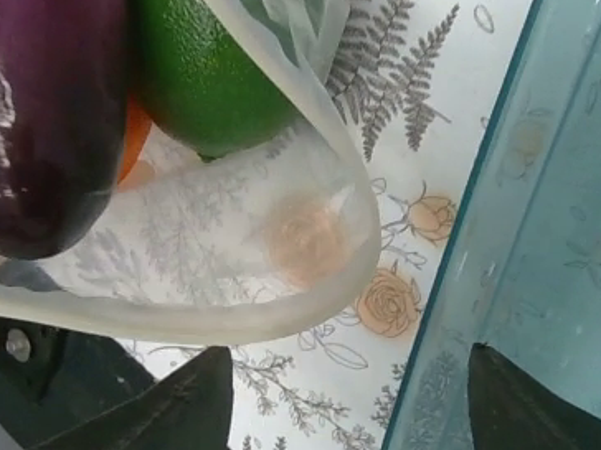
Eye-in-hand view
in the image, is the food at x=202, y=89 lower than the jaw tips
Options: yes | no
no
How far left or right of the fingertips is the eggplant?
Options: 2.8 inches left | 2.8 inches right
2.8 inches left
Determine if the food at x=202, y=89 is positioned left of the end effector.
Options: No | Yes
Yes
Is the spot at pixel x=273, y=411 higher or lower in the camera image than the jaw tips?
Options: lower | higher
lower
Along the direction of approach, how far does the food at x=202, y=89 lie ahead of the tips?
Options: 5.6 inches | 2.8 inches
2.8 inches
